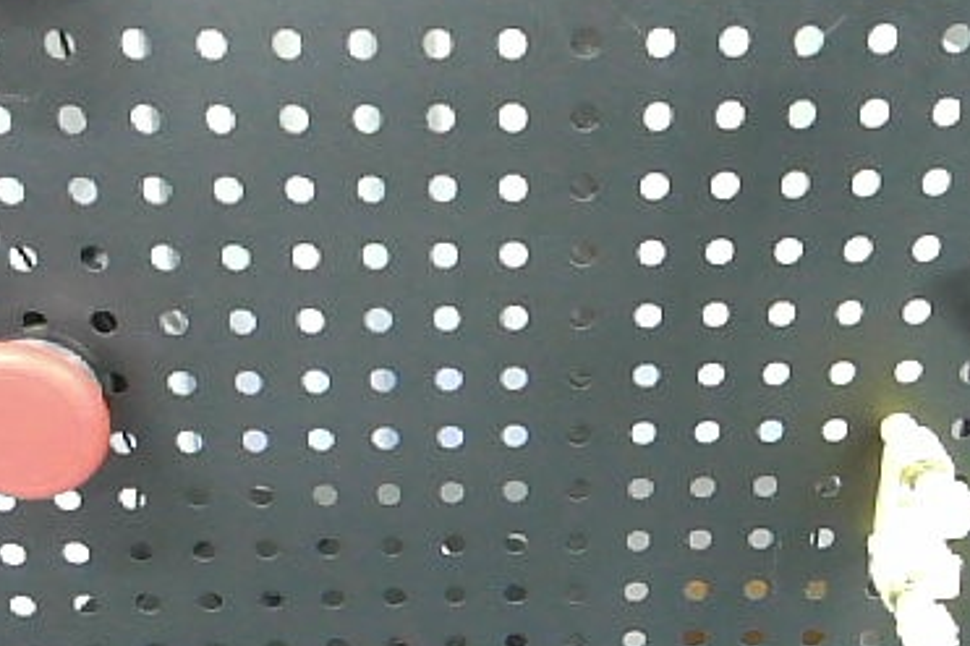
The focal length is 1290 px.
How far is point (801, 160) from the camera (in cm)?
28.5
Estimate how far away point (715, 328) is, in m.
0.30
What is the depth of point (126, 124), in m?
0.28
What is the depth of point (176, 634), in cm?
33.8
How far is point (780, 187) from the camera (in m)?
0.29
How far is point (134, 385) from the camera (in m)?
0.30
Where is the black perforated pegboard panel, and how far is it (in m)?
(281, 453), 0.315 m
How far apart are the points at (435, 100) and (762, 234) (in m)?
0.08
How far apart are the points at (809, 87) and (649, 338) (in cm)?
6.7
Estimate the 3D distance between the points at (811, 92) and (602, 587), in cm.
13.5
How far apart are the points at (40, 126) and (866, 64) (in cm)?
17.9
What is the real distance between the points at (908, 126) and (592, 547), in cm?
12.8
